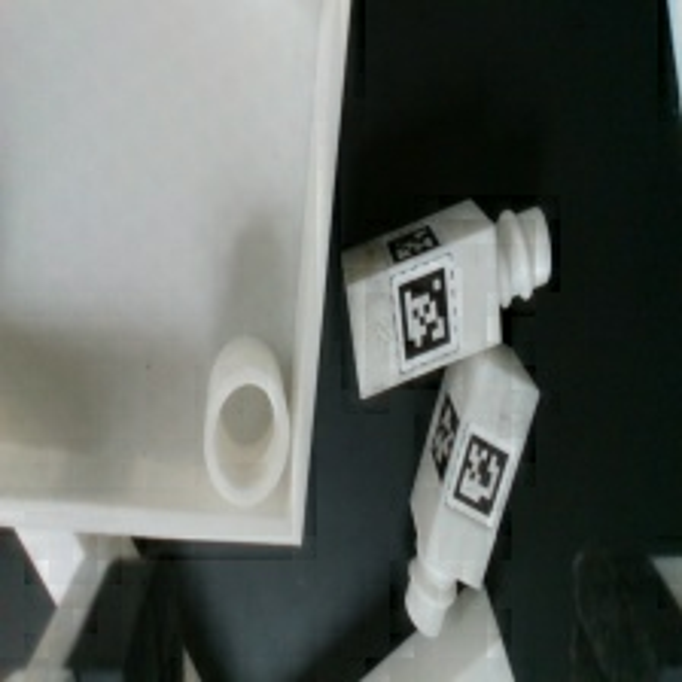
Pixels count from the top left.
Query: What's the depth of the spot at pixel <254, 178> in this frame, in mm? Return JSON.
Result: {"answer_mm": 199}
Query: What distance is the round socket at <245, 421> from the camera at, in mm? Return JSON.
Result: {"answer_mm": 210}
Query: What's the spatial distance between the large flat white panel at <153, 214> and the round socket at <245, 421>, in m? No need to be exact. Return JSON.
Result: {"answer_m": 0.06}
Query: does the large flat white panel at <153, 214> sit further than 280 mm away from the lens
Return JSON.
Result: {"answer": false}
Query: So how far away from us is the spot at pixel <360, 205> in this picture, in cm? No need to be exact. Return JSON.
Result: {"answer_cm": 22}
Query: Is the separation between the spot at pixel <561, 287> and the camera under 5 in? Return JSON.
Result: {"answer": false}
